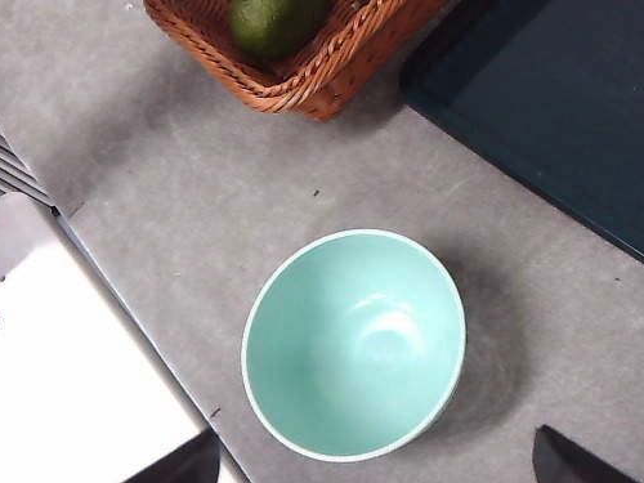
After the white block seen at column 70, row 372 and the avocado seen at column 274, row 23 trade places, the avocado seen at column 274, row 23 ends up on which side of where it started in the image, right or left? -> left
Is this statement true or false: the white block seen at column 70, row 372 is not to the right of the avocado seen at column 274, row 23? -> true
